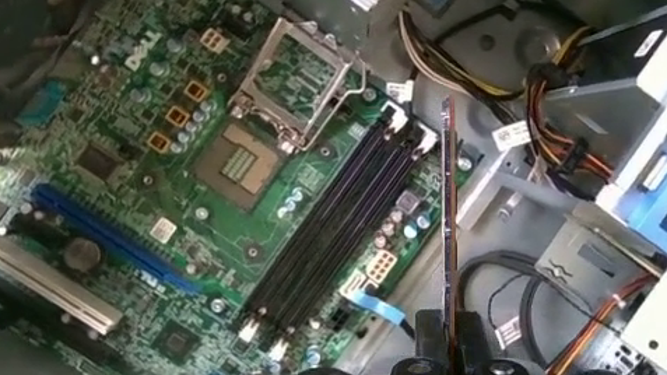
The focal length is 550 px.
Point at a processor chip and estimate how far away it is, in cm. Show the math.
Pixel: (237, 164)
Endpoints: (209, 145), (266, 183)
Apparent size = √((266 − 209)² + (183 − 145)²) = 69 px
Actual size ≈ 4.0 cm
Depth = focal length × actual size ÷ apparent size = 550 × 4.0 ÷ 69 = 31.9 cm
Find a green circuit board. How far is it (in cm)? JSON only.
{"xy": [125, 122], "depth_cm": 32.4}
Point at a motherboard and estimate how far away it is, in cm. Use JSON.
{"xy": [211, 200], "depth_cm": 33.1}
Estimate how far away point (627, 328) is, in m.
0.204
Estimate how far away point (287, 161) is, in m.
0.333
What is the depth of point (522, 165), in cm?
35.0
